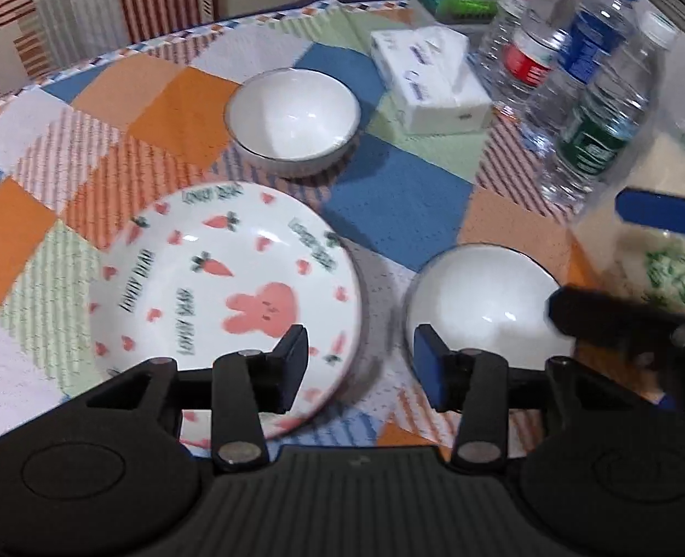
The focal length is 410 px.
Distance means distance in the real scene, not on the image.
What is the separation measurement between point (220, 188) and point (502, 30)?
14.67 inches

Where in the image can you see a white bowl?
(483,299)

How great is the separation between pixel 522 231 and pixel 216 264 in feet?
0.931

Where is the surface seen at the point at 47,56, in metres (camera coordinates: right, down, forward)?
(-0.948, -0.667, 0.894)

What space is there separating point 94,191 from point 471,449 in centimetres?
41.5

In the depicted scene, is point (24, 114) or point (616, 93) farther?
point (24, 114)

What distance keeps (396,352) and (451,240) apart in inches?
4.65

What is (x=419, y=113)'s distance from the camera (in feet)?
1.229

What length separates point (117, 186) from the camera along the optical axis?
35.8cm

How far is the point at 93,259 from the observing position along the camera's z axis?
32.7 cm

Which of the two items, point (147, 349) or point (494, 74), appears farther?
point (494, 74)

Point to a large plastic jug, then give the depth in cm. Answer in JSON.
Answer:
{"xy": [657, 253], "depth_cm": 24.3}

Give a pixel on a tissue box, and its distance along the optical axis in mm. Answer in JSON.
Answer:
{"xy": [431, 75], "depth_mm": 373}

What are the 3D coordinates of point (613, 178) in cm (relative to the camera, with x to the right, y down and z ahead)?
(25.3, -8.8, 31.2)

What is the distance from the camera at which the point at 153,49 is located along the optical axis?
0.447 metres

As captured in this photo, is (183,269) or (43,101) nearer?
(183,269)

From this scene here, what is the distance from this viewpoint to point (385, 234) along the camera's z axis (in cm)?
36.0

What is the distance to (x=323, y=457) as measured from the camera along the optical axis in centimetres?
6.2

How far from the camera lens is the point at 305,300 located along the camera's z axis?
303 millimetres

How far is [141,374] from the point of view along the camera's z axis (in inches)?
3.47

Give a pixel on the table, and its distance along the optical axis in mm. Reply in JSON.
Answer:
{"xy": [406, 190], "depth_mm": 381}
